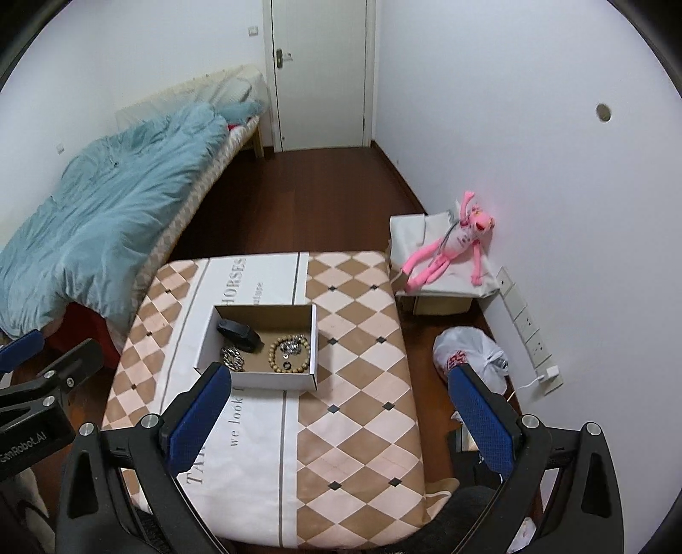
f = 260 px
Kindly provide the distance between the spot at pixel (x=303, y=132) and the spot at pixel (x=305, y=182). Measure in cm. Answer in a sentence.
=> The spot at pixel (x=305, y=182) lies at a distance from the spot at pixel (x=303, y=132) of about 78 centimeters.
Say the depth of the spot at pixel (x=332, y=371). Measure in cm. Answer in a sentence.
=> The spot at pixel (x=332, y=371) appears at a camera distance of 41 centimeters.
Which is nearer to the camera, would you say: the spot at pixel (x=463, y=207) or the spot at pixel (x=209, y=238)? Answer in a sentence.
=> Weighing the spot at pixel (x=463, y=207) against the spot at pixel (x=209, y=238) for camera distance, the nearer is the spot at pixel (x=463, y=207).
